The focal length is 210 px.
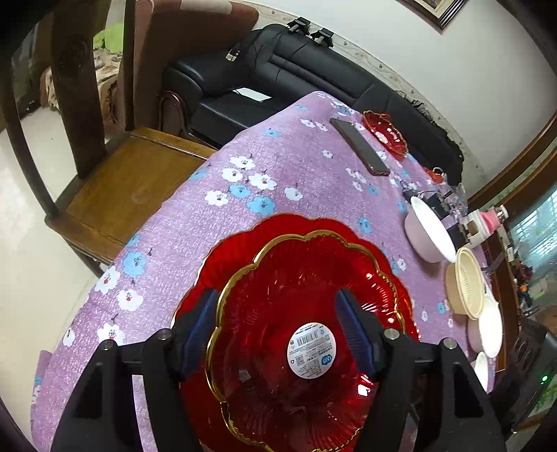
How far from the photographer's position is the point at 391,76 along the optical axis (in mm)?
1054

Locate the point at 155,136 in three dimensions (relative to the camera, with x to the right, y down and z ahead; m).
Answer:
(-0.385, -0.309, 0.539)

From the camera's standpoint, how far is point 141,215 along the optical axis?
41.8 centimetres

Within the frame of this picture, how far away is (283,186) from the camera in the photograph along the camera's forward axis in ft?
0.726

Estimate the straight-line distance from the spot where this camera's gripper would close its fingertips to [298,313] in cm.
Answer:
2.6

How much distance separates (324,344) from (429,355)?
0.293ft

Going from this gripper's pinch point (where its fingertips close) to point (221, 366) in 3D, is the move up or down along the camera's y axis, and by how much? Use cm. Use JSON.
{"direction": "down", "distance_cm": 3.5}

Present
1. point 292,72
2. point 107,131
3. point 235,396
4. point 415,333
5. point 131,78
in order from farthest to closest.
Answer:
point 292,72 > point 107,131 > point 131,78 > point 415,333 > point 235,396

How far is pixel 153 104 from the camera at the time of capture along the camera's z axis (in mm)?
886

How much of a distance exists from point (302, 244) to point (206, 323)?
79 millimetres

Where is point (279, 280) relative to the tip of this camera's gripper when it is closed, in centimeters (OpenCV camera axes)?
(0.1, -0.5, 0.4)

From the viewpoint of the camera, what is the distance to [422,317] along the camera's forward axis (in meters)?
0.238

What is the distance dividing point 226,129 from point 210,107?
0.466 ft

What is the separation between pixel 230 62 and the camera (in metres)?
0.953

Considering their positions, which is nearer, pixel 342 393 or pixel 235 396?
pixel 235 396

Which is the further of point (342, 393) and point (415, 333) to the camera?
point (415, 333)

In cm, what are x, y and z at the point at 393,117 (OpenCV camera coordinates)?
(75.0, -76.1, 108.9)

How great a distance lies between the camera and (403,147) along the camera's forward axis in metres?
0.501

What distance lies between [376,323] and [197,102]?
1.138m

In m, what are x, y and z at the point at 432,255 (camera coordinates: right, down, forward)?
(0.234, 0.032, 0.261)

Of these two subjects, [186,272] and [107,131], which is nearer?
[186,272]

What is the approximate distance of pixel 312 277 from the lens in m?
0.149

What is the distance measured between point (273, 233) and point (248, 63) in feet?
4.710

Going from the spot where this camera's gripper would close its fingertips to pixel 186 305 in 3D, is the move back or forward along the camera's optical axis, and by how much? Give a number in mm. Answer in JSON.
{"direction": "back", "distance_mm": 34}

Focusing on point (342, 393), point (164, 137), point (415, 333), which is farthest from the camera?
point (164, 137)

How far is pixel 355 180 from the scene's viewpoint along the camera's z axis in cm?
31.2

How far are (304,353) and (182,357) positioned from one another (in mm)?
95
